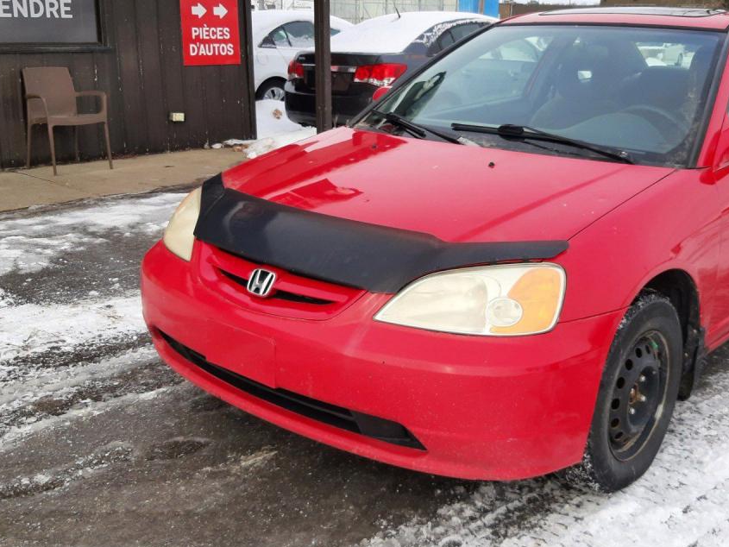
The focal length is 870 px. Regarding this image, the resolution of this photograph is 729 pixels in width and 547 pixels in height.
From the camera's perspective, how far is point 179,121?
364 inches

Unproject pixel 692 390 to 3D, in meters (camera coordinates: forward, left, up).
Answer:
(3.20, -1.23, -0.44)

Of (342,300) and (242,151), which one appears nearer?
(342,300)

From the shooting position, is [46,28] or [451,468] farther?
[46,28]

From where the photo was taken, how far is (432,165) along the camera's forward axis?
10.1 feet

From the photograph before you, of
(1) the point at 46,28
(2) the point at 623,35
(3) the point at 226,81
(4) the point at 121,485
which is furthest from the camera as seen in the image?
(3) the point at 226,81

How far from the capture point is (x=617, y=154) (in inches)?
120

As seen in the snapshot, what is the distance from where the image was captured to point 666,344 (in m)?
2.86

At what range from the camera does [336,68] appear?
9.58m

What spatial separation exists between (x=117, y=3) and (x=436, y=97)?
5677 millimetres

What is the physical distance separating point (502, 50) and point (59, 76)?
5.38 m

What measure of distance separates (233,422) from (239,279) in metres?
0.76

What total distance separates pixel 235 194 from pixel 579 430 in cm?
141

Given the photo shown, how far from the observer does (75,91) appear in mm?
8200

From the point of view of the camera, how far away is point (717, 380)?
370 cm

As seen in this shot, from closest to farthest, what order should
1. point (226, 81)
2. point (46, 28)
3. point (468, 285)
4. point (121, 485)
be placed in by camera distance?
point (468, 285), point (121, 485), point (46, 28), point (226, 81)

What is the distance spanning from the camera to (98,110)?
856 centimetres

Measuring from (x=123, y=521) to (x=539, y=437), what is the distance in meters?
1.27

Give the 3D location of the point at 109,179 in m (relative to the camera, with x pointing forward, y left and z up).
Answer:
(7.84, 2.25, 0.83)

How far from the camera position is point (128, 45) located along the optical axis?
866 cm

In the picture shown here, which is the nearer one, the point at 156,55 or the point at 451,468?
the point at 451,468

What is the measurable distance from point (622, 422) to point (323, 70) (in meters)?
6.78

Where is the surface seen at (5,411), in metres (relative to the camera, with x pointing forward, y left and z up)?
(3.40, 1.36, -0.52)
